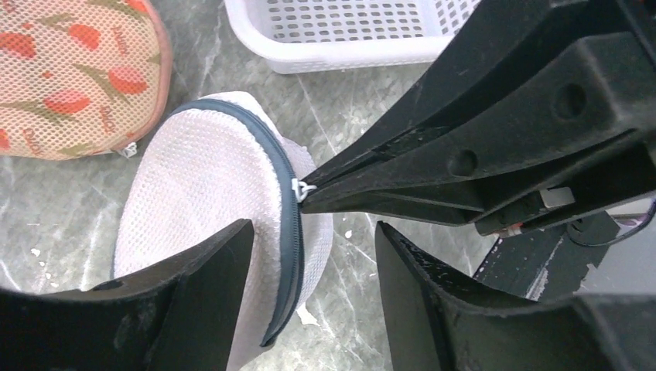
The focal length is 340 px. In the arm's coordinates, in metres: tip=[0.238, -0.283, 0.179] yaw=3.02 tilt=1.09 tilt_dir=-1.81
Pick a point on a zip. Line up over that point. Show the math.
Zip: at (292, 264)
Where the gripper would land: (278, 238)
Offset right in the image ≈ -0.010 m (measured in the arm's xy plane; from this camera angle, the point appears right of the landing spot)
Offset up in the image ≈ -0.017 m
Image right, in the arm's axes = (cos(yaw), sin(yaw)) = (cos(3.02), sin(3.02)) = (-0.993, 0.121)
Image up, in the arm's axes = (-sin(yaw), cos(yaw)) = (-0.121, -0.993)
Move = offset right * image right + offset up * image up = -0.010 * (-0.993, 0.121) + (-0.017) * (-0.121, -0.993) = (0.012, 0.016) m
New position = tip + move = (0.238, -0.283) + (0.012, 0.016) = (0.250, -0.267) m
Distance to move = sqrt(0.012^2 + 0.016^2) = 0.02000 m
Already lined up (within 0.02 m)? 0.02000 >= 0.02, so no
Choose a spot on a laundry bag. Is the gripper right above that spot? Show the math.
Laundry bag: at (222, 170)
Where the gripper would land: (278, 238)
Offset right in the image ≈ -0.042 m
Offset up in the image ≈ 0.026 m
Image right, in the arm's axes = (cos(yaw), sin(yaw)) = (cos(3.02), sin(3.02)) = (-0.993, 0.121)
Image up, in the arm's axes = (-sin(yaw), cos(yaw)) = (-0.121, -0.993)
Move = offset right * image right + offset up * image up = -0.042 * (-0.993, 0.121) + 0.026 * (-0.121, -0.993) = (0.039, -0.031) m
New position = tip + move = (0.238, -0.283) + (0.039, -0.031) = (0.277, -0.314) m
Distance to move = sqrt(0.039^2 + (-0.031)^2) = 0.050 m
Lined up (within 0.02 m)? 0.050 >= 0.02, so no
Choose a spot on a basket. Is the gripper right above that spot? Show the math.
Basket: at (310, 35)
Where the gripper would land: (278, 238)
Offset right in the image ≈ 0.024 m
Offset up in the image ≈ 0.209 m
Image right, in the arm's axes = (cos(yaw), sin(yaw)) = (cos(3.02), sin(3.02)) = (-0.993, 0.121)
Image up, in the arm's axes = (-sin(yaw), cos(yaw)) = (-0.121, -0.993)
Move = offset right * image right + offset up * image up = 0.024 * (-0.993, 0.121) + 0.209 * (-0.121, -0.993) = (-0.049, -0.205) m
New position = tip + move = (0.238, -0.283) + (-0.049, -0.205) = (0.189, -0.488) m
Distance to move = sqrt((-0.049)^2 + (-0.205)^2) = 0.211 m
Lined up (within 0.02 m)? 0.211 >= 0.02, so no
